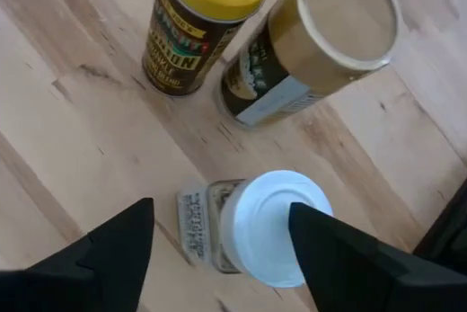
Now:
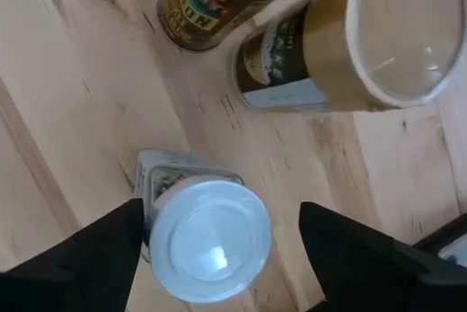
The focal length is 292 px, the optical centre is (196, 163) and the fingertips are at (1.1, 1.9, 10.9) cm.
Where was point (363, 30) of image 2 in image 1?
[318, 23]
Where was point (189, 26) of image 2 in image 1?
[176, 72]
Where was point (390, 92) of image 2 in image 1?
[358, 59]
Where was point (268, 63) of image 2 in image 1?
[251, 79]
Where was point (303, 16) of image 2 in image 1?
[268, 31]
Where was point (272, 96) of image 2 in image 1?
[262, 106]
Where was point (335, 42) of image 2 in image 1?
[302, 39]
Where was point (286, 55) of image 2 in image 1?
[263, 66]
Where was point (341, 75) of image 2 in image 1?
[315, 62]
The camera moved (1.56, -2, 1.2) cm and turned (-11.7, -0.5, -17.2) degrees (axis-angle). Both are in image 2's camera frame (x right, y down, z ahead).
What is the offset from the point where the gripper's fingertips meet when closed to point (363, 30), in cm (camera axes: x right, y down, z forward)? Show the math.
Match in image 1: (318, 23)
Lens distortion: small
Without the rotation = (318, 23) rotated by (11.7, 0.5, 17.2) degrees = (385, -8)
Disparity in y = -8 - 30 = -38 px
Pixels from centre = -8 - 163 = -171 px
Depth = (focal length · move down - pixels from centre · move ahead) / disparity = (292 · (-2) - (-171) · 1.2) / (-38) = (-584 - (-205.2)) / (-38) = -378.8 / (-38) = 10.0 cm
Right of the camera = (x - centre x) · depth / focal length = (363 - 196) · 10.0 / 292 = 5.7 cm
Down from the camera = (y - centre y) · depth / focal length = (30 - 163) · 10.0 / 292 = -4.6 cm
From the fingertips = (right, down, depth) - fingertips = (5.7, -4.6, 10.0) - (1.1, 1.9, 10.9) = (4.6, -6.5, -0.9) cm
Would closing now pinch that exact spot? no
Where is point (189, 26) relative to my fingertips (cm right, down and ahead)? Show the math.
Match in image 1: (176, 72)
Lens distortion: small
Without the rotation = (176, 72) rotated by (11.7, 0.5, 17.2) degrees = (217, 0)
Disparity in x = 217 - 189 = 28 px
Pixels from centre = 217 - 196 = 21 px
Depth = (focal length · move right - pixels from centre · move ahead) / disparity = (292 · 1.56 - 21 · 1.2) / 28 = (455.52 - 25.2) / 28 = 430.32 / 28 = 15.4 cm
Right of the camera = (x - centre x) · depth / focal length = (189 - 196) · 15.4 / 292 = -0.4 cm
Down from the camera = (y - centre y) · depth / focal length = (26 - 163) · 15.4 / 292 = -7.2 cm
From the fingertips = (right, down, depth) - fingertips = (-0.4, -7.2, 15.4) - (1.1, 1.9, 10.9) = (-1.5, -9.1, 4.5) cm
Would closing now pinch that exact spot? no
